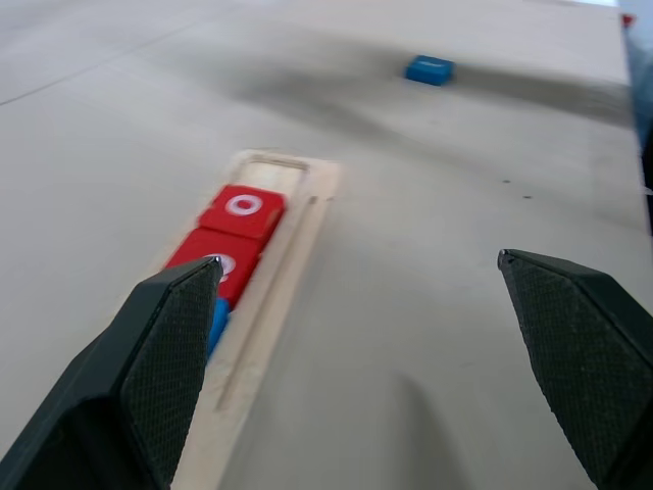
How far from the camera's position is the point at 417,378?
0.435 ft

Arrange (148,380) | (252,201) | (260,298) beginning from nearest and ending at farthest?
(148,380), (260,298), (252,201)

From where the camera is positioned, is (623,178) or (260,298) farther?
(623,178)

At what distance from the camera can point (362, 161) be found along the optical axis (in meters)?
0.224

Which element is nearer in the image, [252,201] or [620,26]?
[252,201]

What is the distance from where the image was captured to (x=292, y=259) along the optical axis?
17.0 centimetres

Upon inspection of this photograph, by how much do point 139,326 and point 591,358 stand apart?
7.7cm

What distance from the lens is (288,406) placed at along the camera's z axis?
0.408 feet

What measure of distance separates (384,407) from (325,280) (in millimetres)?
56

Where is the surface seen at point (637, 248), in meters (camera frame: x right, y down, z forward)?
(0.143, 0.001, 0.183)

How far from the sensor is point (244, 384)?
0.129 m

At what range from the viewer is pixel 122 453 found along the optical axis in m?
0.060

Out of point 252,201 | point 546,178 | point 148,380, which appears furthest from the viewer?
point 546,178

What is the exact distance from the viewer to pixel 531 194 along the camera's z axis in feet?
0.684

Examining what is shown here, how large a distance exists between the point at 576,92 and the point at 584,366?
31.0 cm

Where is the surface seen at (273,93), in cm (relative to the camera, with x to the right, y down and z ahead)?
(-3.8, -10.9, 28.2)

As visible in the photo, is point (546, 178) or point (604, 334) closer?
point (604, 334)

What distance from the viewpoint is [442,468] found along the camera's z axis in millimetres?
113

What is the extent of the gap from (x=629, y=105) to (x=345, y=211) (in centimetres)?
25.0

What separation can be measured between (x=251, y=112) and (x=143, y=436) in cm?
23.3

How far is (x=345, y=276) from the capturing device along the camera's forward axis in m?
0.165

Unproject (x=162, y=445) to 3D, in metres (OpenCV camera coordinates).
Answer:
(-0.028, 0.034, 0.067)

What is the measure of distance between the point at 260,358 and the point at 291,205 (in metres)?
0.082
